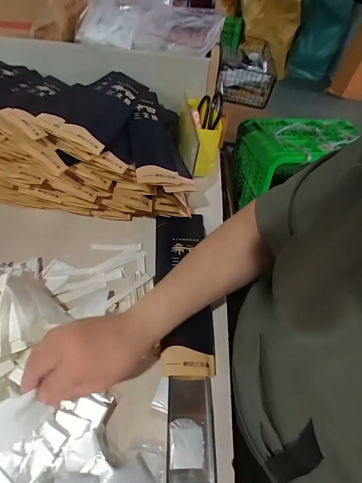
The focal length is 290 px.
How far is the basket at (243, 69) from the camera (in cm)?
82.0
